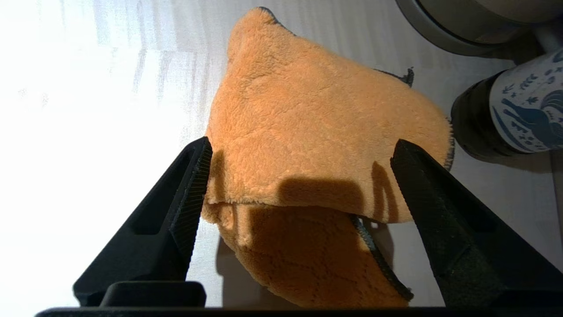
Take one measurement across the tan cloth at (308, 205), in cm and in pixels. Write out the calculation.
True size ≈ 15.1 cm
Opposite edges: (283, 296), (349, 60)
Size in the image = √((349 - 283)² + (296 - 60)²) = 245 px
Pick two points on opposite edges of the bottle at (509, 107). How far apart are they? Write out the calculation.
True size ≈ 5.9 cm
Opposite edges: (505, 71), (516, 154)
Size in the image = √((516 - 505)² + (154 - 71)²) = 84 px
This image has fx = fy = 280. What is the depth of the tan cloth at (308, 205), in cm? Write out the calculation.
Distance = focal length · true size / size in the image = 280 · 15.1 / 245 = 17.3 cm
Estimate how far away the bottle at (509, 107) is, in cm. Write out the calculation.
Distance = focal length · true size / size in the image = 280 · 5.9 / 84 = 19.7 cm
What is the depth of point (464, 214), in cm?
8.2
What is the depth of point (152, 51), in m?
0.197
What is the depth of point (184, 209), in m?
0.086
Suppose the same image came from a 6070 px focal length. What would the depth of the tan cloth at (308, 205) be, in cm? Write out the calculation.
Distance = focal length · true size / size in the image = 6070 · 15.1 / 245 = 374.1 cm
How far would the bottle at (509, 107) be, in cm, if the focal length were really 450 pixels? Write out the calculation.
Distance = focal length · true size / size in the image = 450 · 5.9 / 84 = 31.6 cm
